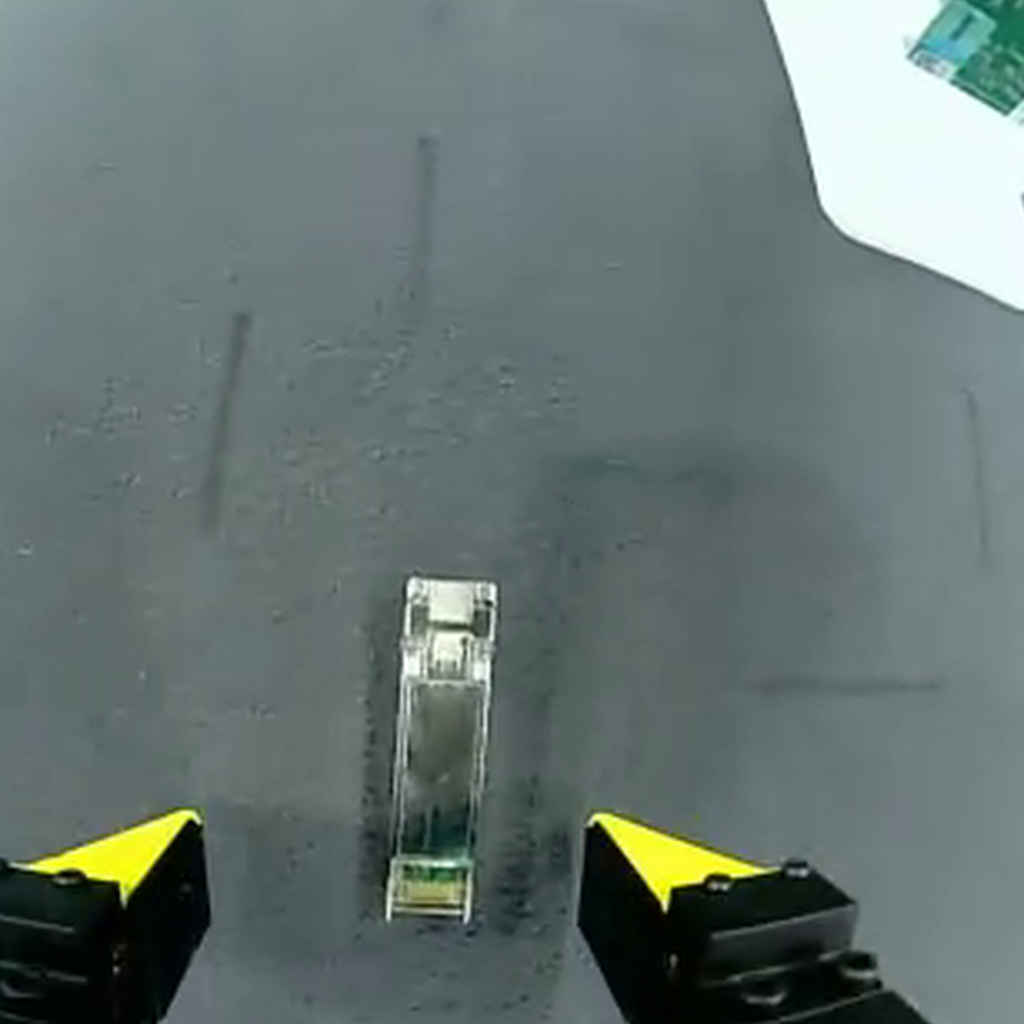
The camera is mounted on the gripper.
Q1. open gripper how much for the optical module in millimeters? Tell me briefly.
A1. roughly 15 millimetres

Q2. how far away is the white holder at (885, 91) from the optical module at (438, 755)
Give it in millimeters. Tell me briefly.
A2. Estimated: 215 millimetres.

